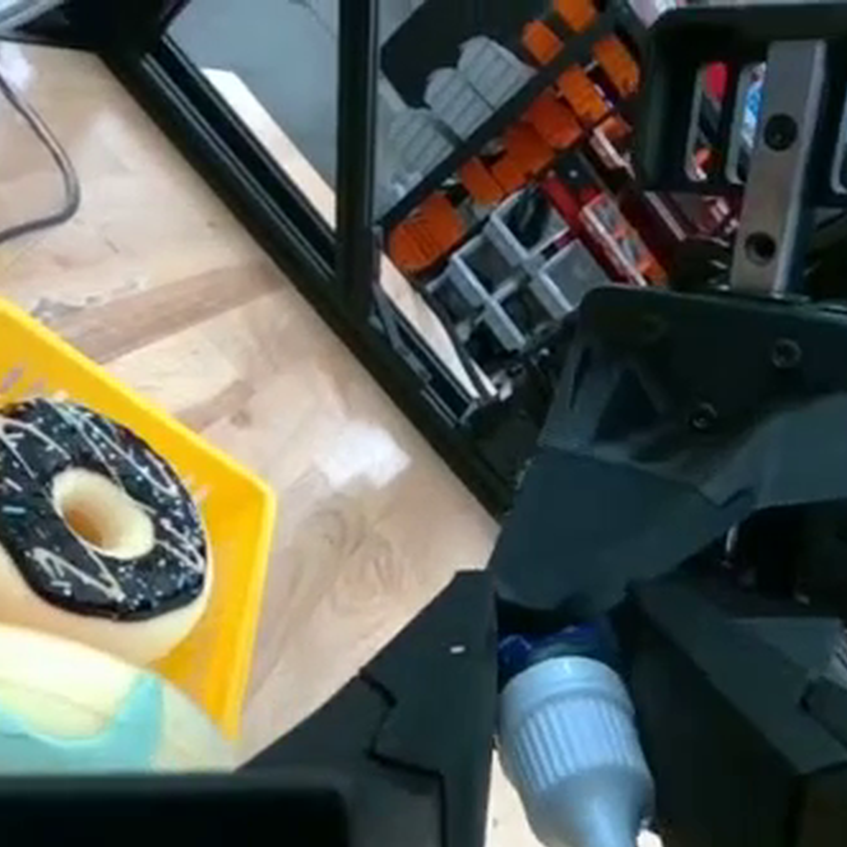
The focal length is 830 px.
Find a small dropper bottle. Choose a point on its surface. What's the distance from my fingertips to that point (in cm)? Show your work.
Where the fingertips would meet: at (555, 604), depth ≈ 10.9 cm
Small dropper bottle: at (567, 748), depth ≈ 8.9 cm
Ahead = object depth - fingertip depth = 8.9 - 10.9 = -2.0 cm
Right of the fingertips ≈ -0.1 cm
Down from the fingertips ≈ 1.2 cm
Straight-line distance = √(ahead² + right² + down²) = √((-2.0)² + (-0.1)² + 1.2²) = 2.3 cm
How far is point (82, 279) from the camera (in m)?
0.363
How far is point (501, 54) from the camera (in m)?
2.283
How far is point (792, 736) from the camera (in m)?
0.063
